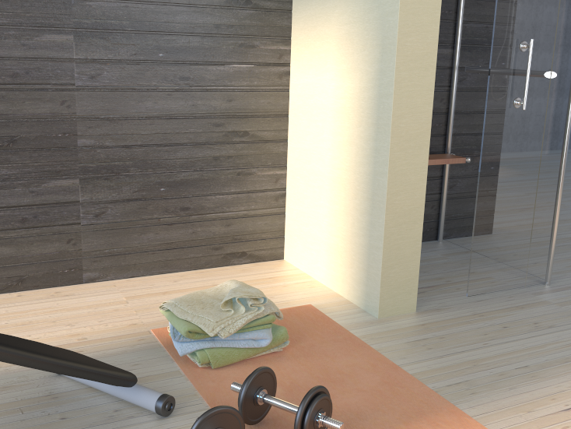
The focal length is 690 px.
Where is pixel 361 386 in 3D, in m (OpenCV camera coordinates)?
(0.25, 0.58, 2.31)

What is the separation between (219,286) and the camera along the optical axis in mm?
2733

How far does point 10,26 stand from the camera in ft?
9.25

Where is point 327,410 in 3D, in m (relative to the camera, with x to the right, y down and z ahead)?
(0.12, 0.56, 1.96)

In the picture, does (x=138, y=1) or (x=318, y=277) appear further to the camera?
(x=318, y=277)

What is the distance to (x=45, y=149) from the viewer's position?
2.99 meters

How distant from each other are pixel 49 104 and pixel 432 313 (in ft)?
6.13

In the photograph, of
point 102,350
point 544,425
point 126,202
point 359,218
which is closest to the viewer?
point 544,425

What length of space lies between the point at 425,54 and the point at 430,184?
140 centimetres

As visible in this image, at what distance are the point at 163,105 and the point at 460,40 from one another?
1.72 m

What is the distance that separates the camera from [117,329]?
2707 mm

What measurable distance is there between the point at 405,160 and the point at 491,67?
1.87 feet

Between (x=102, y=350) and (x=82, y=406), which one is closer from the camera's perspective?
(x=82, y=406)

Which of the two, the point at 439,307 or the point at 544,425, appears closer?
the point at 544,425

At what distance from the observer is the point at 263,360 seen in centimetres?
248

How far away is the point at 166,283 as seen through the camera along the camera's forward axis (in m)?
3.24

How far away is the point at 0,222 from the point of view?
297cm

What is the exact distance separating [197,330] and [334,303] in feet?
2.77

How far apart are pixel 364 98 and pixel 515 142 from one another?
0.74 meters

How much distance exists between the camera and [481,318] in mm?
2942

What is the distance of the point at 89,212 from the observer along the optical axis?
3135mm

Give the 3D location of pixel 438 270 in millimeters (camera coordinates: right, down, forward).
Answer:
(790, 290, 3558)

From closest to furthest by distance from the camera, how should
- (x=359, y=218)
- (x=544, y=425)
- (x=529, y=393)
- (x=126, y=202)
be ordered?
(x=544, y=425)
(x=529, y=393)
(x=359, y=218)
(x=126, y=202)
